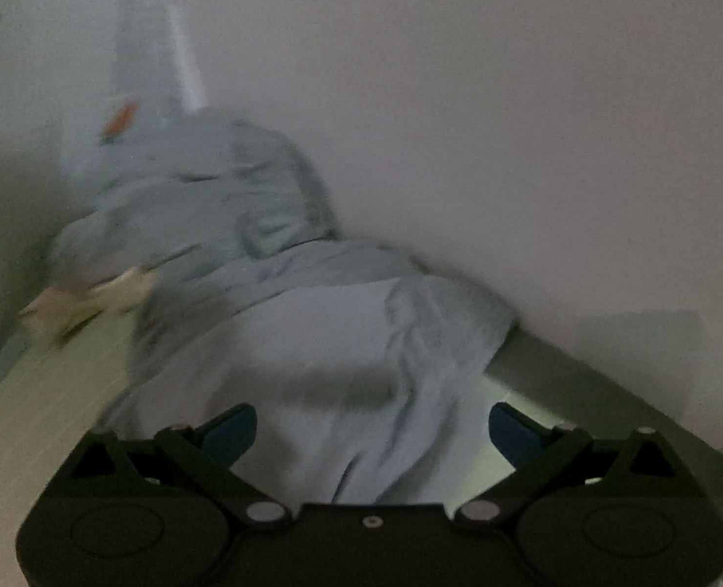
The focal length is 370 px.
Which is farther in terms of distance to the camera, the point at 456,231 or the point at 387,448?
the point at 456,231

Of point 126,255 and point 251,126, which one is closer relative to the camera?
point 126,255

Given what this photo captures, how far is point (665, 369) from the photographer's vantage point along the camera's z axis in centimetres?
22.0

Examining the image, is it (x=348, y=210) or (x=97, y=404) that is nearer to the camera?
(x=97, y=404)

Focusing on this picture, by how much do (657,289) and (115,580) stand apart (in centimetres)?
30.7

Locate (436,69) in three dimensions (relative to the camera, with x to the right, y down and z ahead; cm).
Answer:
(5.3, -16.7, 23.1)

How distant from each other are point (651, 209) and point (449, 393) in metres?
0.191

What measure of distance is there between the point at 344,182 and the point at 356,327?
167mm

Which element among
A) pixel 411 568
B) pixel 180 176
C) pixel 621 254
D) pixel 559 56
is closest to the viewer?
pixel 411 568

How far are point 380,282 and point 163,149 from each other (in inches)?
12.49

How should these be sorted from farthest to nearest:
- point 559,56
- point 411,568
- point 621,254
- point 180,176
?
point 180,176 → point 621,254 → point 559,56 → point 411,568

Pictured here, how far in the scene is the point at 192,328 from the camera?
0.309 metres

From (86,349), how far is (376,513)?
1.391 feet

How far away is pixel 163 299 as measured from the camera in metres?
0.327

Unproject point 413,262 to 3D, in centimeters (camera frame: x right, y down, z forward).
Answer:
(5.2, -3.2, 36.7)

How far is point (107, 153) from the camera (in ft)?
1.253

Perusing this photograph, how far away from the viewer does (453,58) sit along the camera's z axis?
0.217 m

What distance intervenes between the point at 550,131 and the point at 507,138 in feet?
0.110

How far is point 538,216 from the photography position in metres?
0.250

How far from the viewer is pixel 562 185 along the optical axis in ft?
0.725

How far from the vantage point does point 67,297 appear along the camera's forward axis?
31.2 centimetres

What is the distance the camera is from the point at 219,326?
0.290 metres

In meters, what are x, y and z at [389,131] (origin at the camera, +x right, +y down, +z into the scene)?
(0.023, -0.141, 0.297)
